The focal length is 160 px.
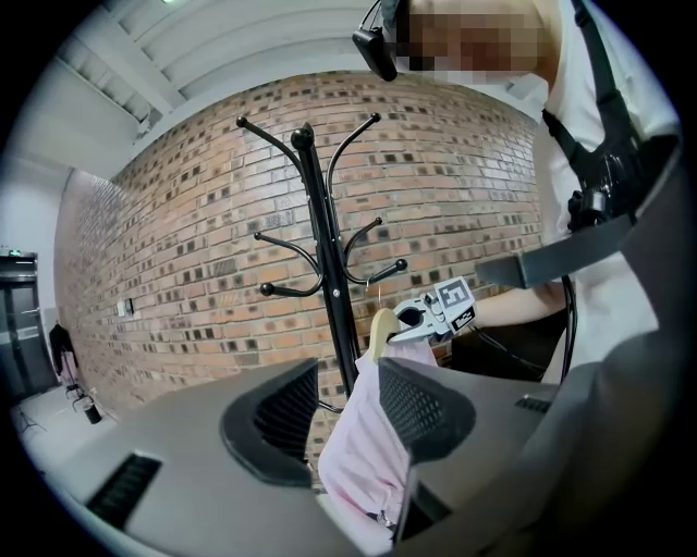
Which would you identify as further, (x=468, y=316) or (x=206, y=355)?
(x=206, y=355)

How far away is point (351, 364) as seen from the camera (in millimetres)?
377

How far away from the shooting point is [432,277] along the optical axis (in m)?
0.626

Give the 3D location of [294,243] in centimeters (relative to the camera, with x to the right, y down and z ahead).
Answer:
(-19.7, -10.7, 56.6)

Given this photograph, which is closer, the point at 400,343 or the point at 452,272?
the point at 400,343

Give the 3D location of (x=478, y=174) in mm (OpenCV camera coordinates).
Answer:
(670, -515, 656)

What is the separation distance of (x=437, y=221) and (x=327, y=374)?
75.4 centimetres

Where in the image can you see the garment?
(370, 452)

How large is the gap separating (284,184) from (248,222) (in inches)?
7.89

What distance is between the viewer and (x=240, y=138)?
0.558 metres

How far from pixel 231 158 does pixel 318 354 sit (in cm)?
91.0

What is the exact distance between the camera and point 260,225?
55.6 cm

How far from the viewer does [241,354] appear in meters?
0.536

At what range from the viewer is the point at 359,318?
1.951 feet

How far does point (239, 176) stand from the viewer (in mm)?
556

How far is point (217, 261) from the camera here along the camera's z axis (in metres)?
0.537

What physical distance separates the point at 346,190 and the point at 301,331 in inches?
21.48
